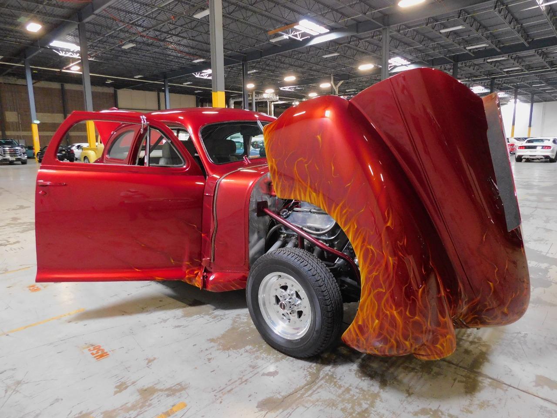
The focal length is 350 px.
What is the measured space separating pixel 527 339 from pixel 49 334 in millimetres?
3522

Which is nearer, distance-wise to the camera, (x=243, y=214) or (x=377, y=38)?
(x=243, y=214)

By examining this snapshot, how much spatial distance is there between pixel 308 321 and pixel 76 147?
904 inches

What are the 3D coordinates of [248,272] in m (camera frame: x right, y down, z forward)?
(-0.24, 0.49, 2.71)

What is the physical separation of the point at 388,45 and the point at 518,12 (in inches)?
226

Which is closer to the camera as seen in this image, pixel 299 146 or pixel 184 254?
pixel 299 146

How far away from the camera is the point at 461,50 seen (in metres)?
20.2

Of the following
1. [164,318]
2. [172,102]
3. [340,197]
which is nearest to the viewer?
[340,197]

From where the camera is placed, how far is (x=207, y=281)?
2795 millimetres

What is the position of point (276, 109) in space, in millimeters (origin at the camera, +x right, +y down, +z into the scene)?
(-204, -13392, 46625)

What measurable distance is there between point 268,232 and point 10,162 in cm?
2371

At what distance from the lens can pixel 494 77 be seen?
94.7ft

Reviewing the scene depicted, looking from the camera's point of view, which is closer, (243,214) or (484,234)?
(484,234)

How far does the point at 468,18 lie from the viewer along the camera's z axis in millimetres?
15352

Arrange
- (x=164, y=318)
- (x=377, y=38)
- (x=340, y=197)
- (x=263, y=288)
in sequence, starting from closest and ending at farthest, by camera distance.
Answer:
(x=340, y=197), (x=263, y=288), (x=164, y=318), (x=377, y=38)

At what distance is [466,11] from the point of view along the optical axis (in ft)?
47.1

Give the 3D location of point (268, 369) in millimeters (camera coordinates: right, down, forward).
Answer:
(-64, 1008, 2180)

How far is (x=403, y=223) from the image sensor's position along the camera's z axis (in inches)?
69.7

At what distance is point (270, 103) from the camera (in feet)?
106

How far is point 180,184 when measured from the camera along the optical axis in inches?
107

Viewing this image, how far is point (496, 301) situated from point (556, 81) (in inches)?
1555

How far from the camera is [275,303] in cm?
239

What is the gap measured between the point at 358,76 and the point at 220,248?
28710 millimetres
